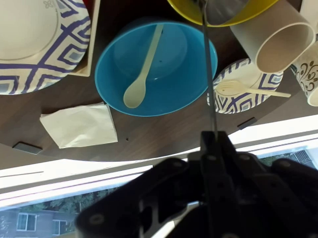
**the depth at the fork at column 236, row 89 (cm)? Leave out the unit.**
49.9

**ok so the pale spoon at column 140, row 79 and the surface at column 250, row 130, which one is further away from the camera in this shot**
surface at column 250, row 130

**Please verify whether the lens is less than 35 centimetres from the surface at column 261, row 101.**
No

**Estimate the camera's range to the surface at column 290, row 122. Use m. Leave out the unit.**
1.103

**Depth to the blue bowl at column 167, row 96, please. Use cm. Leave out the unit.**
41.8

